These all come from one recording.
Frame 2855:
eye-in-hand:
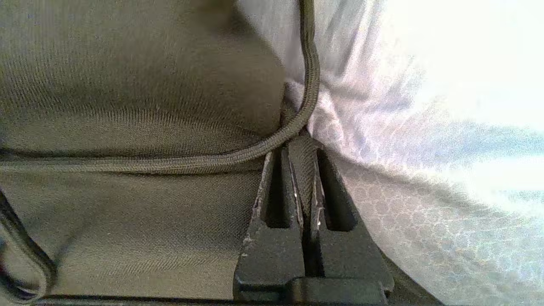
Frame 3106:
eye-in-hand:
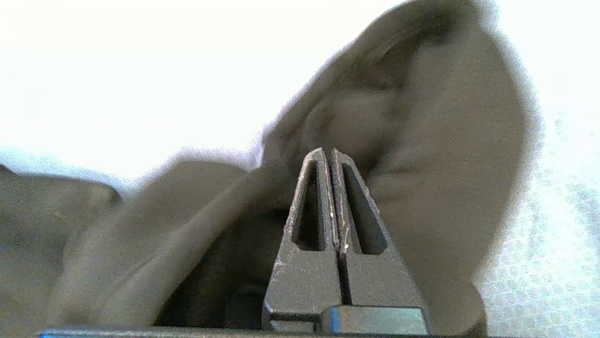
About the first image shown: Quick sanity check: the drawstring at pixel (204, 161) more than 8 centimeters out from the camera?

Yes.

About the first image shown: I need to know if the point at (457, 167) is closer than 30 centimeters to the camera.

Yes.

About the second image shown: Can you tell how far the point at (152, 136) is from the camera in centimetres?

Somewhere near 24.3 centimeters.

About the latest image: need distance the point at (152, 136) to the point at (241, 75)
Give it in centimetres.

Roughly 9.1 centimeters in a straight line.

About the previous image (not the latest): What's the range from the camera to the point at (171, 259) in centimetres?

13.6 centimeters.

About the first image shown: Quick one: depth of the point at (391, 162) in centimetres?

The camera is 13.4 centimeters from the point at (391, 162).

